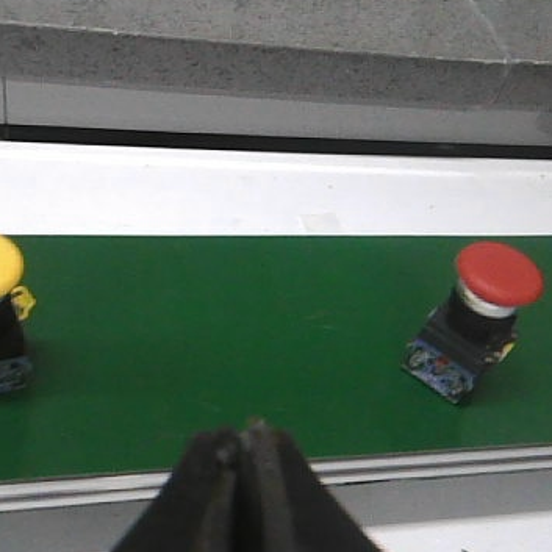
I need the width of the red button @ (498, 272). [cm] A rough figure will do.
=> 4 cm
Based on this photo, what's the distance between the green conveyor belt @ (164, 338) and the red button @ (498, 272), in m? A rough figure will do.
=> 0.16 m
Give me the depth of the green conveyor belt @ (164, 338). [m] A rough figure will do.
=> 0.38 m
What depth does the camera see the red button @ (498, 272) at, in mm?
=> 335 mm
